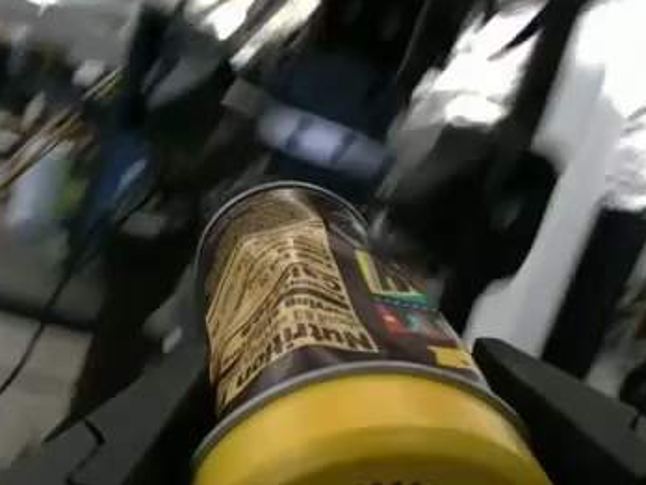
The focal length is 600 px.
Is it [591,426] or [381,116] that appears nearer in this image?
[591,426]

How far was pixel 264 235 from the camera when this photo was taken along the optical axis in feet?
0.395

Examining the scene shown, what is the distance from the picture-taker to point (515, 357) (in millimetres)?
97

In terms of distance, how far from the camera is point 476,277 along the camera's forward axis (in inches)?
10.33

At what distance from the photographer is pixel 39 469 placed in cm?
6.0

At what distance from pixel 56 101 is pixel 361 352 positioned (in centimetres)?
115.6

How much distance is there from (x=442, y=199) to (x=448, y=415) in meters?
0.182

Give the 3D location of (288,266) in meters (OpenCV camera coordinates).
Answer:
(-0.006, 0.004, 0.103)

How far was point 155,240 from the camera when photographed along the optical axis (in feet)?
1.748

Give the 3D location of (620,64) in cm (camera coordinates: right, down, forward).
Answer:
(204.4, -122.5, 430.8)

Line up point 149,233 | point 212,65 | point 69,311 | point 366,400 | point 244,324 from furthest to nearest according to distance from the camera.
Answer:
point 69,311 → point 149,233 → point 212,65 → point 244,324 → point 366,400

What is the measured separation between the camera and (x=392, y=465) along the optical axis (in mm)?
61

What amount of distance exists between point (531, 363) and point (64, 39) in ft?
17.156

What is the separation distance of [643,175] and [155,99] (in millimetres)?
5047

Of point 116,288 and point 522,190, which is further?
point 116,288

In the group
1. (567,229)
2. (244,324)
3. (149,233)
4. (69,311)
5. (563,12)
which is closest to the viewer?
(244,324)

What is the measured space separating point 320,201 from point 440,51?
0.492ft

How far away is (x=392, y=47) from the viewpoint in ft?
0.859

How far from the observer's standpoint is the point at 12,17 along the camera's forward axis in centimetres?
461.7

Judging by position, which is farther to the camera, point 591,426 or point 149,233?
point 149,233

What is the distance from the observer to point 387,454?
0.201 ft

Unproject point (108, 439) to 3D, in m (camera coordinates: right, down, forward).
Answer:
(-0.025, 0.023, 0.067)

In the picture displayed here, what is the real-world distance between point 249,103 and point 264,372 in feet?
0.651
